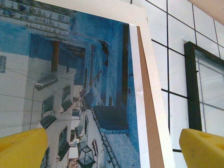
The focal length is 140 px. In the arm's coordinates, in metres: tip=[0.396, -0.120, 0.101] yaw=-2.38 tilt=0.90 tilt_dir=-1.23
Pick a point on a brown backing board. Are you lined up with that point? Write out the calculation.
Brown backing board: at (147, 91)
Spot straight below the gripper: (79, 134)
Offset right in the picture ≈ 0.109 m
Offset up in the picture ≈ 0.068 m
Picture right, in the arm's axes = (cos(yaw), sin(yaw)) = (cos(-2.38), sin(-2.38)) = (-0.724, -0.690)
Picture up, in the arm's axes = (-sin(yaw), cos(yaw)) = (0.690, -0.724)
Move = offset right * picture right + offset up * picture up = 0.109 * (-0.724, -0.690) + 0.068 * (0.690, -0.724) = (-0.032, -0.124) m
New position = tip + move = (0.396, -0.120) + (-0.032, -0.124) = (0.364, -0.244) m
Length of the move = sqrt((-0.032)^2 + (-0.124)^2) = 0.128 m
Lined up (within 0.02 m)? 0.128 >= 0.02, so no
